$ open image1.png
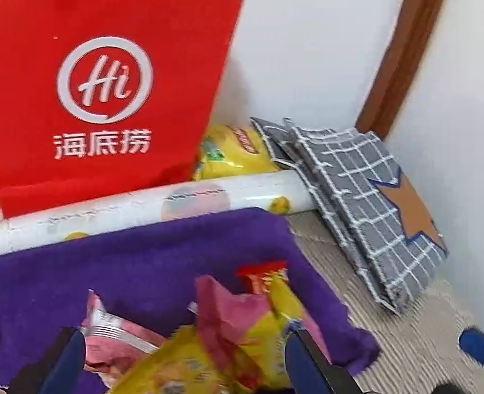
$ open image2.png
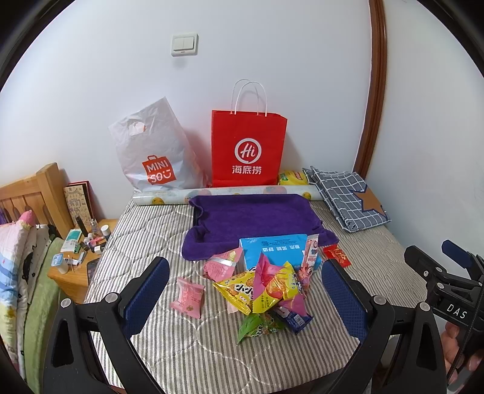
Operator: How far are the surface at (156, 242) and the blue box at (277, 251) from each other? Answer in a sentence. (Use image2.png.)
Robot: It's about 0.293 metres.
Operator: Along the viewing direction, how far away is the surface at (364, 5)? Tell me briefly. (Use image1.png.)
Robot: Maybe 0.492 metres.
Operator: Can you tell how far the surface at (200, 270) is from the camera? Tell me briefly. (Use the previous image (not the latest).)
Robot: Somewhere near 0.313 metres.
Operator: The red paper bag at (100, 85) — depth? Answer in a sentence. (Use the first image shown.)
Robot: It's 0.255 metres away.
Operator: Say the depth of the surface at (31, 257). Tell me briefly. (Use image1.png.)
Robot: About 0.231 metres.
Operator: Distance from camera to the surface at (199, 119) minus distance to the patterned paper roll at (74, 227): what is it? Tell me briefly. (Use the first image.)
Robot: Estimated 0.072 metres.
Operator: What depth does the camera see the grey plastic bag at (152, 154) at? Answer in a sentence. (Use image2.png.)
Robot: The camera is 0.475 metres from the grey plastic bag at (152, 154).
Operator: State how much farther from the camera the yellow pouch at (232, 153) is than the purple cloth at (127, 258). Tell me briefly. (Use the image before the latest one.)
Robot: 0.148 metres behind.
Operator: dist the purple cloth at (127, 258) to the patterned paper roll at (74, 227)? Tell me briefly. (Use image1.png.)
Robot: Somewhere around 0.059 metres.
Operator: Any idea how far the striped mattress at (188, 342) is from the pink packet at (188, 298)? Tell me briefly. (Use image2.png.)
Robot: About 0.080 metres, straight-line.
